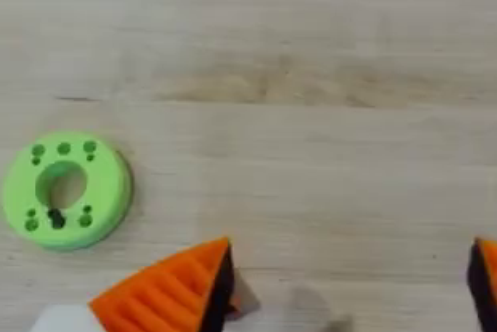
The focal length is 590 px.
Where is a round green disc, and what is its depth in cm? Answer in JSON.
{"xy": [64, 228], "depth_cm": 41.3}
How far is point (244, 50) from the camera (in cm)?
47.5
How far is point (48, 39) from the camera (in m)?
0.482
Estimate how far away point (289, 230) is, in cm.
43.0
